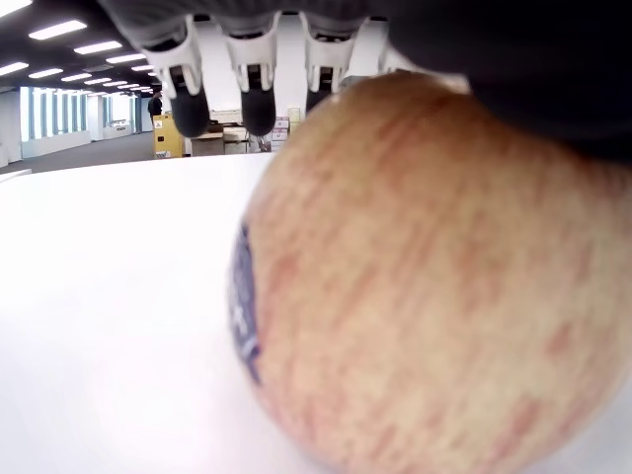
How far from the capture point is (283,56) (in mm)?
5132

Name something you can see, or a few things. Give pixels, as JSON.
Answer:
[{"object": "apple", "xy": [434, 286]}]
